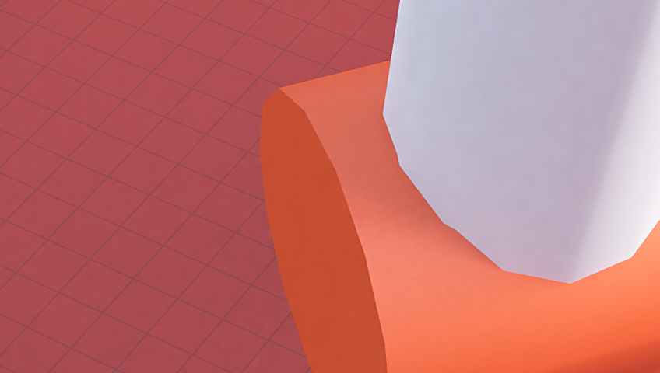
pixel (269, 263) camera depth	78.1 centimetres
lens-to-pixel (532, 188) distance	44.6 centimetres
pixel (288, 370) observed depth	74.5 centimetres
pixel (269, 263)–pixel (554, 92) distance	37.2 centimetres
